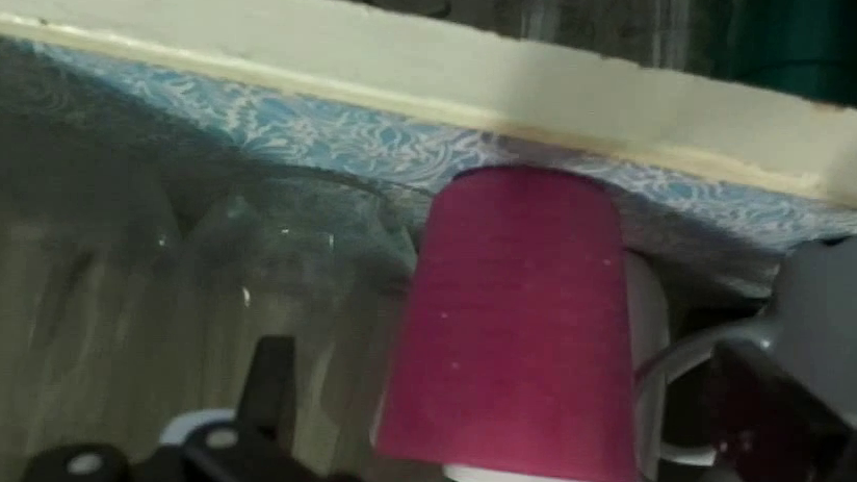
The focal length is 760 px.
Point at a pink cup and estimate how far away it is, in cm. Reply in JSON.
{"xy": [508, 410], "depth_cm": 19.2}
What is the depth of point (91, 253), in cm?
26.3
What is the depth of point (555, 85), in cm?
18.7
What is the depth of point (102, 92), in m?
0.212
